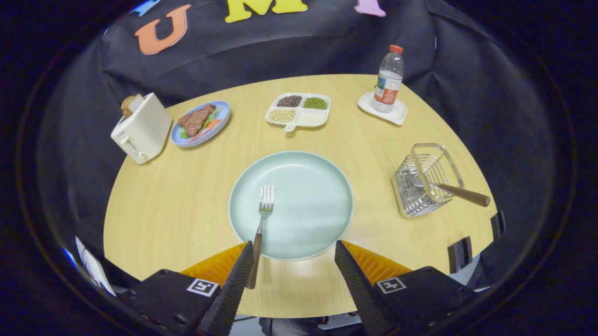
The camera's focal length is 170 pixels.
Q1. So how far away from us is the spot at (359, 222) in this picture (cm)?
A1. Around 25.4 cm.

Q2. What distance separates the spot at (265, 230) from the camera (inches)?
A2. It's roughly 10.0 in from the lens.

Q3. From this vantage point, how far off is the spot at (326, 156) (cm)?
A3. The camera is 34.9 cm from the spot at (326, 156).

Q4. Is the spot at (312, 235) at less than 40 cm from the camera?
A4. yep

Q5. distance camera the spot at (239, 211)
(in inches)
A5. It's about 10.5 in away.

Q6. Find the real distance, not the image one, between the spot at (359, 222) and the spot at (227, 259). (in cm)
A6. approx 21.6 cm

